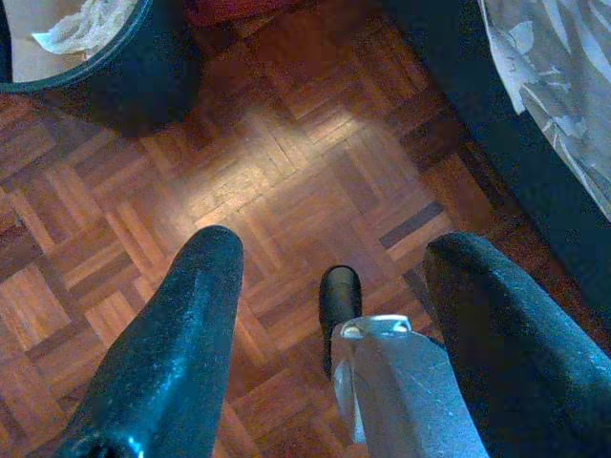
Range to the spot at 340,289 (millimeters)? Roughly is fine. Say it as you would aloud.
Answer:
six hundred twenty-eight millimetres
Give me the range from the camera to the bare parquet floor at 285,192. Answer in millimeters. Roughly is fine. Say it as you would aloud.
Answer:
six hundred eighty millimetres
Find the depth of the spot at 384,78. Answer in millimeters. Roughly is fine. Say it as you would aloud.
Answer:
six hundred eighty-two millimetres
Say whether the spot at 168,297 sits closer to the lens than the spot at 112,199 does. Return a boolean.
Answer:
true
